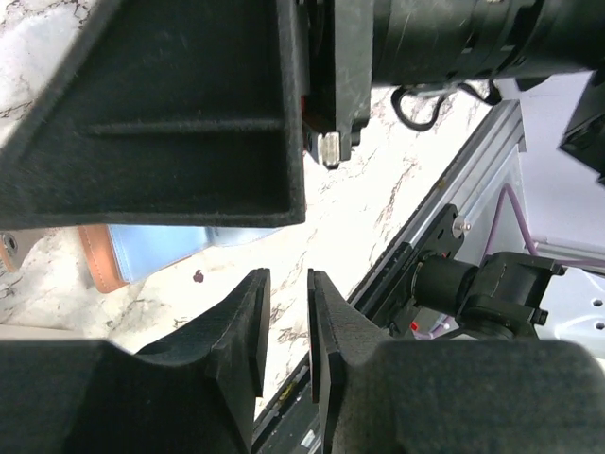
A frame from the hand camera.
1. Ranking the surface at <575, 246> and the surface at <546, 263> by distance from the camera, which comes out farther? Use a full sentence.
Comparing the surface at <575, 246> with the surface at <546, 263>, the object at greater depth is the surface at <575, 246>.
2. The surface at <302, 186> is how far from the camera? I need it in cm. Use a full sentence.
In camera coordinates, the surface at <302, 186> has a depth of 9 centimeters.
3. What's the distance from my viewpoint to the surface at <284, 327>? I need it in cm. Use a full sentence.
The distance between the lens and the surface at <284, 327> is 32 centimeters.
